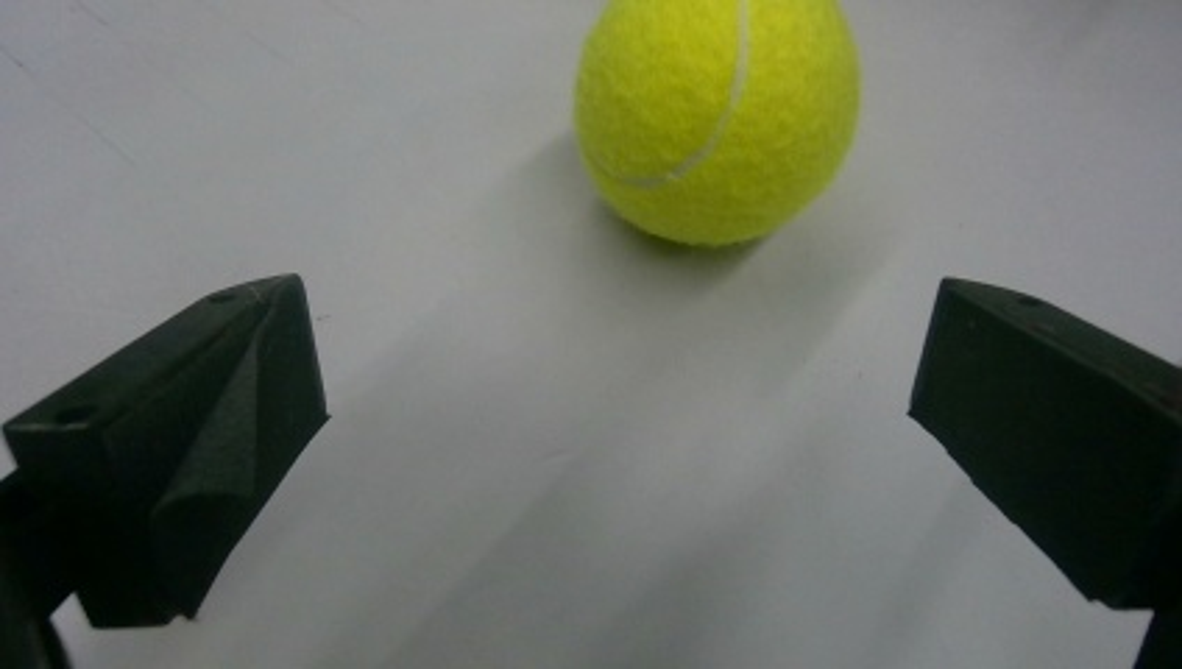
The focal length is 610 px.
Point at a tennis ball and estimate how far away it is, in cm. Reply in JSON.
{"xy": [715, 90], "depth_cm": 11.6}
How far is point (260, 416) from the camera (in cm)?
7.4
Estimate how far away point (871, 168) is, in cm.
18.2
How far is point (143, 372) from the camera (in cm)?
6.0
